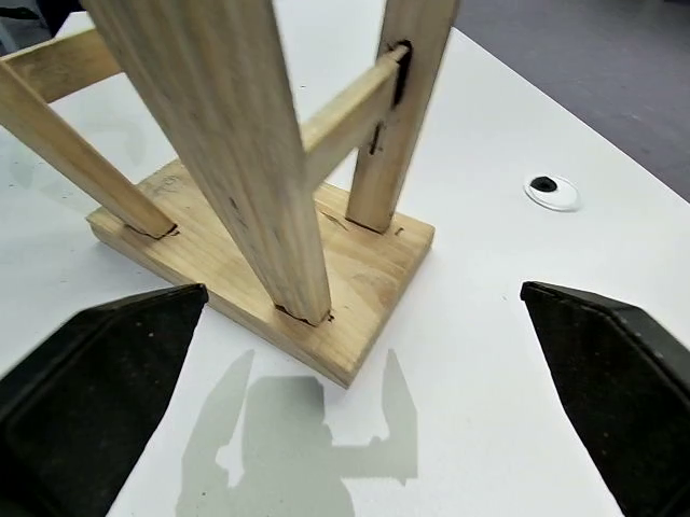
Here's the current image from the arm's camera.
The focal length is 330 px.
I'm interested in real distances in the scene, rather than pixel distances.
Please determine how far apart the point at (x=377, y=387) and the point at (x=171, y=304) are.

Roughly 6.2 in.

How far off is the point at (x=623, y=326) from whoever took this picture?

Looks like 2.5 in.

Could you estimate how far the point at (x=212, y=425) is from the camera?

The camera is 7.8 in from the point at (x=212, y=425).

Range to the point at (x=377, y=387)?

8.5 in.

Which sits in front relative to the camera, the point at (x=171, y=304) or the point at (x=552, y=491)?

The point at (x=171, y=304) is the nearer one.

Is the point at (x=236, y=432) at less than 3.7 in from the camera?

Nope.

